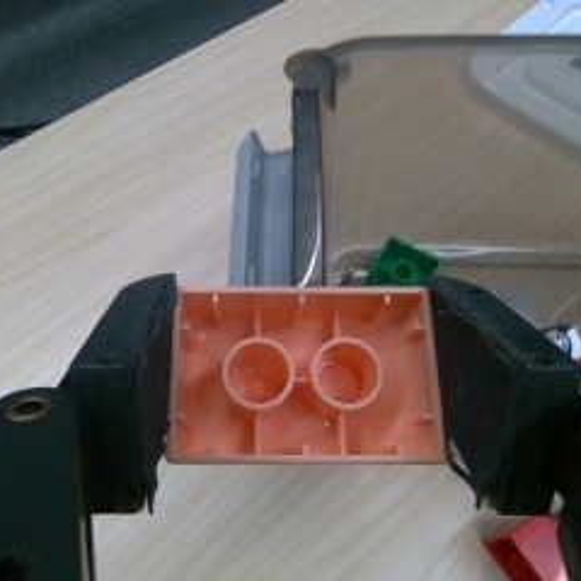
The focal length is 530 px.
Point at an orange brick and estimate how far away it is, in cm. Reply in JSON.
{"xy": [306, 374], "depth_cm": 9.6}
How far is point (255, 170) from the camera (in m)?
0.21
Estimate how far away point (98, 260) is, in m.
0.33
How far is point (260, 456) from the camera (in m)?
0.09
